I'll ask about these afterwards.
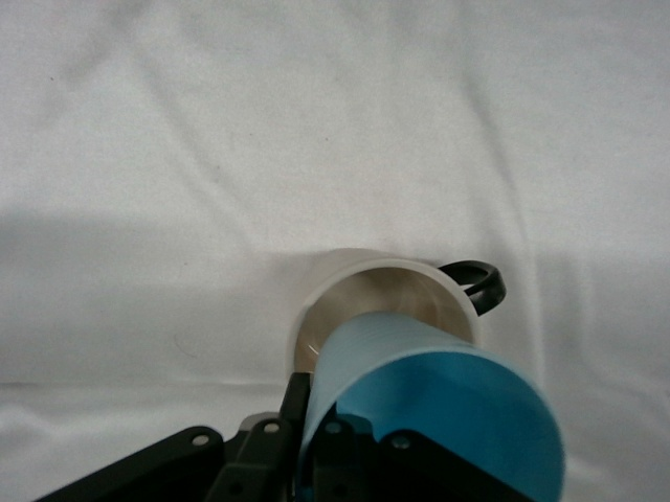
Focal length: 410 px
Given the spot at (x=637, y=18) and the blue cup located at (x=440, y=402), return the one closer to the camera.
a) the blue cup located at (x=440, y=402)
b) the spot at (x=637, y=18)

a

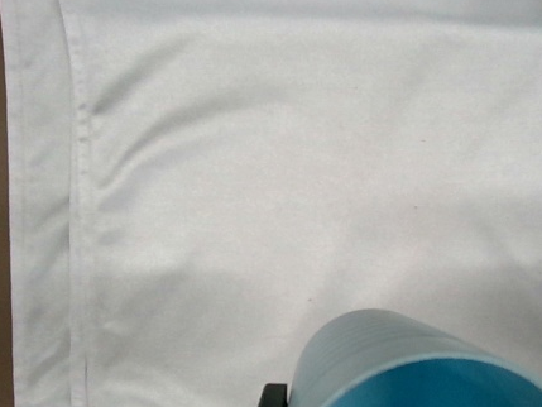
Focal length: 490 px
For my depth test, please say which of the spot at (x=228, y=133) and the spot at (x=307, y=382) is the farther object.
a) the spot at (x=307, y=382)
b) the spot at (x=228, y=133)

b

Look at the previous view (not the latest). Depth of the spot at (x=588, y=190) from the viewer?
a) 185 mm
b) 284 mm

b

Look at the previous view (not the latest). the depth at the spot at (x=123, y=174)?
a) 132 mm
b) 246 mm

b

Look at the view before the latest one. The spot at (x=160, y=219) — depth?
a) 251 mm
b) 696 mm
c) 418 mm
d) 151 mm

a

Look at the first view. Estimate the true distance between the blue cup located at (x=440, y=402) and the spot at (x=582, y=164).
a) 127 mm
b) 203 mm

b

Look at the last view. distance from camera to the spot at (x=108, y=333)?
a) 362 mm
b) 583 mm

a

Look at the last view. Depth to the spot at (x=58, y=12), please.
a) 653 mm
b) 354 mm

b

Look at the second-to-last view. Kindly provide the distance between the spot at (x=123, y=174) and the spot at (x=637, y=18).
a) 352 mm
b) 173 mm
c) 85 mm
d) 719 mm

a

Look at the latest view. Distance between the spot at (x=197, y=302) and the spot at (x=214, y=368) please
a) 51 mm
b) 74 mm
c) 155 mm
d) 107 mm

a

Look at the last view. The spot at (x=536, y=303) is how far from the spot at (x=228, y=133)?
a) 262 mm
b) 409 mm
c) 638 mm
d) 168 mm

a

